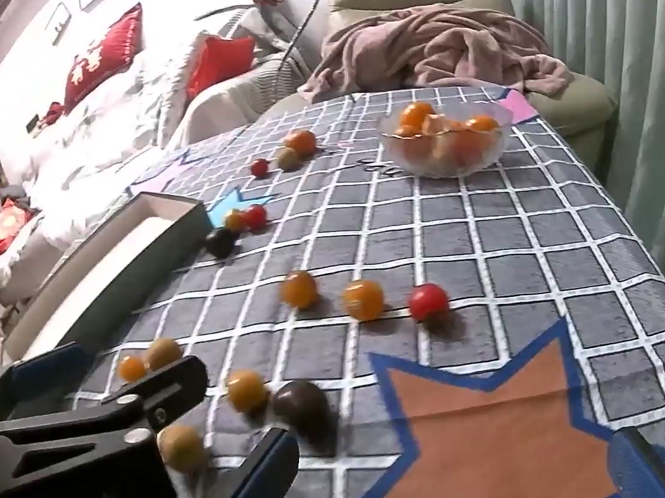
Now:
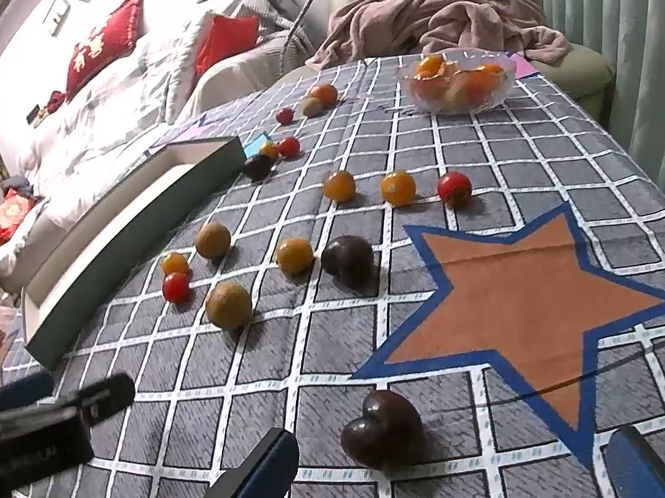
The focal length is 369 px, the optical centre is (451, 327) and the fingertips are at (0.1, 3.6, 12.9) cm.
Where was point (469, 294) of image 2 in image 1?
[437, 465]
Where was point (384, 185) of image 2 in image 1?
[347, 298]
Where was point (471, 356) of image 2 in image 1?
out of view
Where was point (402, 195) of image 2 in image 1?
[367, 312]
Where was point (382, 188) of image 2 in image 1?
[345, 300]
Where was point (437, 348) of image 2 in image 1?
out of view
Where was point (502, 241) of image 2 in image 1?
[482, 386]
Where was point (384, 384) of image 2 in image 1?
out of view
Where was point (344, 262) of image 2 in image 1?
[296, 419]
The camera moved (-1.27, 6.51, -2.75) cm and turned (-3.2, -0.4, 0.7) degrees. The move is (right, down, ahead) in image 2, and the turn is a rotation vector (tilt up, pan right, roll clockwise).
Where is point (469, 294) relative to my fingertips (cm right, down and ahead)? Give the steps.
Match in image 1: (437, 465)
Lens distortion: small
With the camera's turn undone = (437, 465) rotated by (3.2, 0.4, -0.7) degrees = (441, 442)
Shift in y = 442 − 294 = 148 px
Pixels from centre = 442 − 327 = 115 px
Depth = (focal length × move down − pixels from centre × move ahead) / shift = (369 × 6.51 − 115 × (-2.75)) / 148 = (2402.19 − (-316.25)) / 148 = 2718.44 / 148 = 18.4 cm
Right of the camera = (x − centre x) × depth / focal length = (469 − 451) × 18.4 / 369 = 0.9 cm
Down from the camera = (y − centre y) × depth / focal length = (294 − 327) × 18.4 / 369 = -1.6 cm
From the fingertips = (right, down, depth) − fingertips = (0.9, -1.6, 18.4) − (0.1, 3.6, 12.9) = (0.8, -5.2, 5.5) cm
Is that point where the fingertips would close? no
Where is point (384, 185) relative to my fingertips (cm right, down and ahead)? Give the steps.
Match in image 1: (347, 298)
Lens distortion: too large to triangulate
Estimated depth ≈ 22.1 cm
Right of the camera ≈ -4.3 cm
Down from the camera ≈ -9.1 cm
From the fingertips = (right, down, depth) − fingertips = (-4.3, -9.1, 22.1) − (0.1, 3.6, 12.9) = (-4.4, -12.7, 9.2) cm
Is that point where the fingertips would close? no
